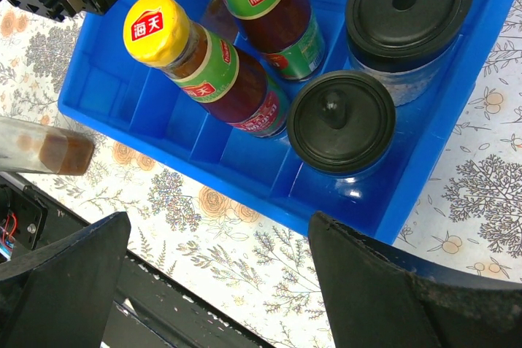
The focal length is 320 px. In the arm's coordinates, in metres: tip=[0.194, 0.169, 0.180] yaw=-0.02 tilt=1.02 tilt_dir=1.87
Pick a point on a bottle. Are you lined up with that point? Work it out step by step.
Bottle: at (217, 74)
Where the gripper would land if it went straight down: (276, 208)
Gap right in the picture ≈ -0.012 m
Gap up in the picture ≈ 0.079 m
Picture right, in the arm's axes = (cos(yaw), sin(yaw)) = (cos(-0.02), sin(-0.02)) = (1.000, -0.020)
Picture up, in the arm's axes = (-sin(yaw), cos(yaw)) = (0.020, 1.000)
Move = gap right × picture right + gap up × picture up = -0.012 × (1.000, -0.020) + 0.079 × (0.020, 1.000) = (-0.010, 0.079) m
Goal = tip + move = (0.194, 0.169) + (-0.010, 0.079) = (0.184, 0.248) m
Length of the move = √((-0.010)² + 0.079²) = 0.080 m
Lined up (within 0.02 m)? 0.080 ≥ 0.02, so no
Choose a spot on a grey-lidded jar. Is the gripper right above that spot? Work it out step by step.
Grey-lidded jar: at (401, 28)
Where the gripper would land if it went straight down: (276, 208)
Gap right in the picture ≈ 0.083 m
Gap up in the picture ≈ 0.099 m
Picture right, in the arm's axes = (cos(yaw), sin(yaw)) = (cos(-0.02), sin(-0.02)) = (1.000, -0.020)
Picture up, in the arm's axes = (-sin(yaw), cos(yaw)) = (0.020, 1.000)
Move = gap right × picture right + gap up × picture up = 0.083 × (1.000, -0.020) + 0.099 × (0.020, 1.000) = (0.085, 0.097) m
Goal = tip + move = (0.194, 0.169) + (0.085, 0.097) = (0.279, 0.266) m
Length of the move = √(0.085² + 0.097²) = 0.129 m
Lined up (within 0.02 m)? 0.129 ≥ 0.02, so no
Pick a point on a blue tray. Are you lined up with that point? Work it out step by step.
Blue tray: at (150, 117)
Where the gripper would land if it went straight down: (276, 208)
Gap right in the picture ≈ -0.153 m
Gap up in the picture ≈ 0.095 m
Picture right, in the arm's axes = (cos(yaw), sin(yaw)) = (cos(-0.02), sin(-0.02)) = (1.000, -0.020)
Picture up, in the arm's axes = (-sin(yaw), cos(yaw)) = (0.020, 1.000)
Move = gap right × picture right + gap up × picture up = -0.153 × (1.000, -0.020) + 0.095 × (0.020, 1.000) = (-0.151, 0.098) m
Goal = tip + move = (0.194, 0.169) + (-0.151, 0.098) = (0.043, 0.267) m
Length of the move = √((-0.151)² + 0.098²) = 0.180 m
Lined up (within 0.02 m)? 0.180 ≥ 0.02, so no
